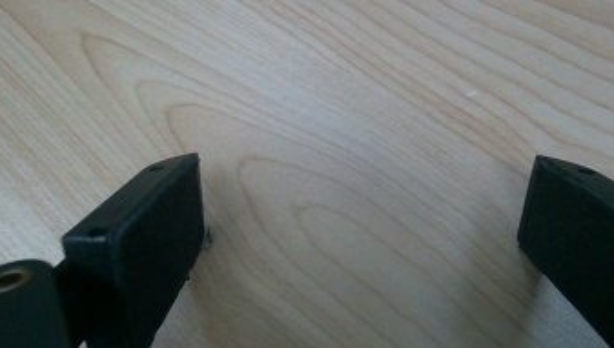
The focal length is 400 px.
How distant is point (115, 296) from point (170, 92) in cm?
7.7

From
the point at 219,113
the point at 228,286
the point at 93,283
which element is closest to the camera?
the point at 93,283

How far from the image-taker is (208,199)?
108 millimetres

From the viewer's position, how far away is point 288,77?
0.407ft

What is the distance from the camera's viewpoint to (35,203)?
0.358 ft

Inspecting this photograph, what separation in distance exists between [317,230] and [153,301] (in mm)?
44

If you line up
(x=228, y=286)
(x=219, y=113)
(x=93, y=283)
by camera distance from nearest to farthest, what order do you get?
(x=93, y=283), (x=228, y=286), (x=219, y=113)

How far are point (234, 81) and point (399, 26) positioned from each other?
0.059 m

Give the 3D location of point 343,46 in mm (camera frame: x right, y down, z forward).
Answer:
(12, -42, 129)

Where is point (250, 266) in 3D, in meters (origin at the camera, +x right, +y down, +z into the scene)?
(-0.014, 0.023, 0.099)

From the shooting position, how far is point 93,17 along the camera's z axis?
0.139 metres

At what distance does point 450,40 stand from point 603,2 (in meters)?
0.060

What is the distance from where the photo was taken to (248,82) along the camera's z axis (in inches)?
4.87

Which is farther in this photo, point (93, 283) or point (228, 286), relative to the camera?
point (228, 286)

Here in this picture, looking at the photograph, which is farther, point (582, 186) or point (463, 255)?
point (463, 255)

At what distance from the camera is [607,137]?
0.111m

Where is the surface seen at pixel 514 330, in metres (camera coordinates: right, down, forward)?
(0.048, 0.036, 0.090)

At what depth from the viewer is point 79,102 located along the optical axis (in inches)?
4.84

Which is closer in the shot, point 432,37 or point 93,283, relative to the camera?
point 93,283

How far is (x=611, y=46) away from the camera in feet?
0.411

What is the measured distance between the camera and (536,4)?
134 millimetres

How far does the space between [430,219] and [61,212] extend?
0.098 metres

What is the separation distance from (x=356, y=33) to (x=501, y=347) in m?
0.100
